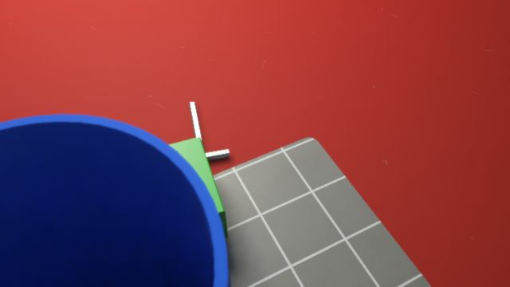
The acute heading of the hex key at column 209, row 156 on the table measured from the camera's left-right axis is 77°.
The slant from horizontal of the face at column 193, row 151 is 0°.
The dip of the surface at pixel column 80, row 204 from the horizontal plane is 89°.
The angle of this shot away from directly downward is 39°.
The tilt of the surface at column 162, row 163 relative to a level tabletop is 90°.
